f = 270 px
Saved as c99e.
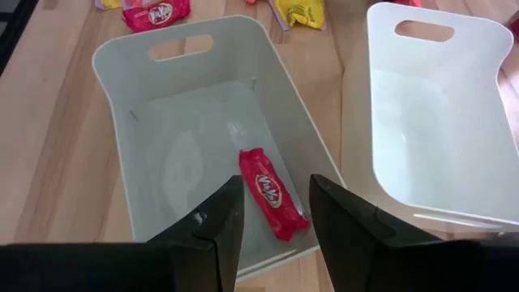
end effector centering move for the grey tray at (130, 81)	Left: 12.5 centimeters, then up: 2.6 centimeters
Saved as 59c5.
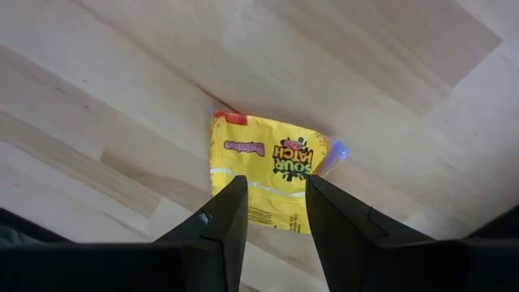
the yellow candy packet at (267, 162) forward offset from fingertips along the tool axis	3.0 centimeters
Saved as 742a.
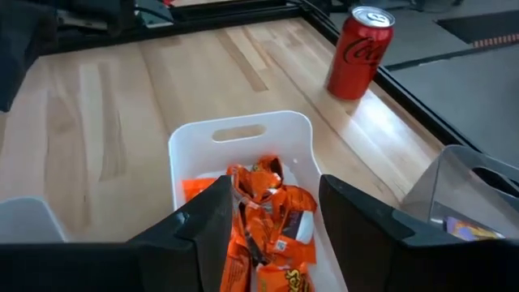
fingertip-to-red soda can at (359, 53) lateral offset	Right: 12.3 centimeters
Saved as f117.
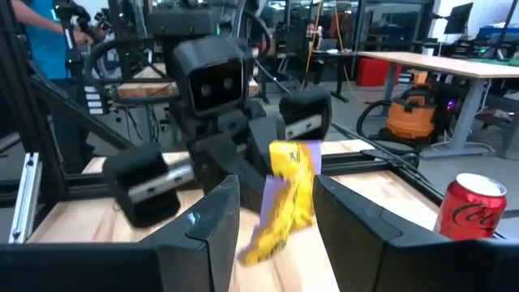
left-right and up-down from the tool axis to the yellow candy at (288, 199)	Right: 0.5 centimeters, then down: 1.7 centimeters
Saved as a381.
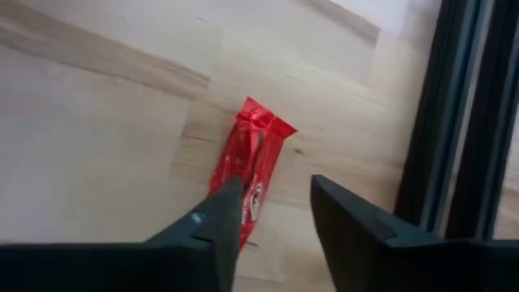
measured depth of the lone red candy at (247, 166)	13.7 centimeters
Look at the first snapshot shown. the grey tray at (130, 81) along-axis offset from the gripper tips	14.3 centimeters
